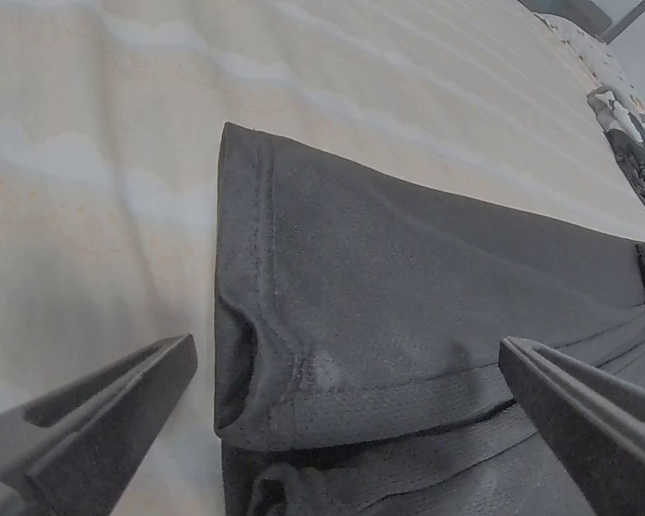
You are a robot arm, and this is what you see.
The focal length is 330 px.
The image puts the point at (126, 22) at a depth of 10.5 cm.
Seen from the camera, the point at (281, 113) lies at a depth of 13.0 cm.
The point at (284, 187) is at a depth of 11.3 cm.
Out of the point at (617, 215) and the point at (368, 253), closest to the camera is the point at (368, 253).
